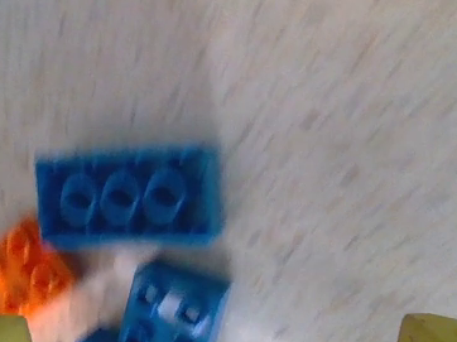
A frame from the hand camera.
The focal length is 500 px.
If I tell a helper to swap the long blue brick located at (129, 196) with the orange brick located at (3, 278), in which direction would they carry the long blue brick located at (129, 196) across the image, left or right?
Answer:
left
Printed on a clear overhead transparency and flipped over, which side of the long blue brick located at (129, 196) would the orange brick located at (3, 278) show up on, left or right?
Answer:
right
